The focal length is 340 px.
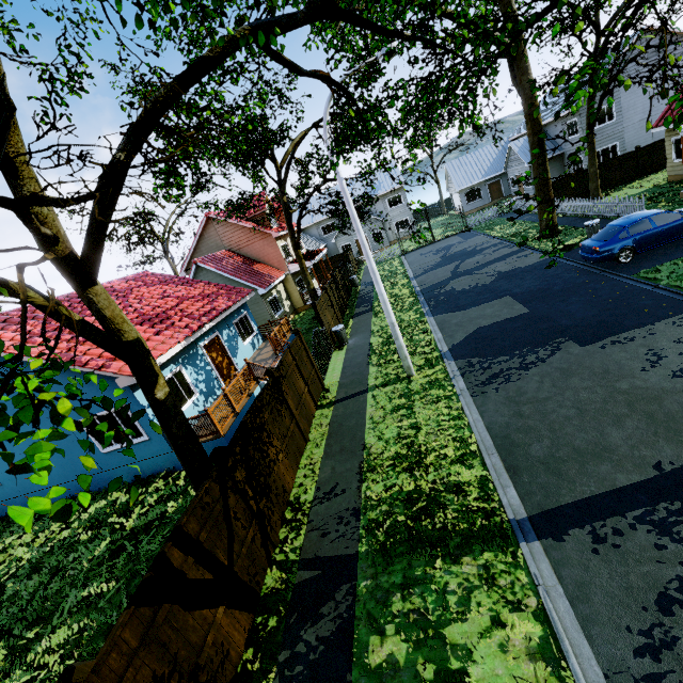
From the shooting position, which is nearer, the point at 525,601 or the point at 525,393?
the point at 525,601

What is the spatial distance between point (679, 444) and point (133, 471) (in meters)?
14.7

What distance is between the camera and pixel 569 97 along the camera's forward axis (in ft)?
16.3

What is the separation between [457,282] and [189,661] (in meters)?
19.2

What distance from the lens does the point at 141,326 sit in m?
13.2

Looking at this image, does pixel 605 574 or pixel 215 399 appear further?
pixel 215 399

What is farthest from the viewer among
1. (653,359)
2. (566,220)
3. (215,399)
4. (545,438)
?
(566,220)

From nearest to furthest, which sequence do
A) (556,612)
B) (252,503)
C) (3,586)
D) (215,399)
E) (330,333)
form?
(556,612) → (252,503) → (3,586) → (215,399) → (330,333)

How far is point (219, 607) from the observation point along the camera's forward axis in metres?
5.29

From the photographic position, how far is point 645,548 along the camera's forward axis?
489 cm

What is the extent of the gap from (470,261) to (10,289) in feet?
74.5

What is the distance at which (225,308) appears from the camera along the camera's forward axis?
16.1 m

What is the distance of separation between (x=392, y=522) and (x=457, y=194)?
149 ft

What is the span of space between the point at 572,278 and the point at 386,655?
14801 mm

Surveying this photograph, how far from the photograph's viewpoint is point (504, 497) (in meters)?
6.39

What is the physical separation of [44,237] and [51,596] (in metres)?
9.28

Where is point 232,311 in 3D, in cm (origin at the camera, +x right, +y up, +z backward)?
(-536, 149, -1673)

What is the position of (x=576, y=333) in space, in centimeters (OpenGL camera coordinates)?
(717, 24, -1041)

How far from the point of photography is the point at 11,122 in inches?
146

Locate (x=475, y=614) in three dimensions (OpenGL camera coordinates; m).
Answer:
(1.93, -3.92, -4.91)

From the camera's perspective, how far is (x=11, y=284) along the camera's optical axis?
511 centimetres

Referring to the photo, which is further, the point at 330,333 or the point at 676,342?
the point at 330,333

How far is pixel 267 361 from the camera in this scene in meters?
16.5
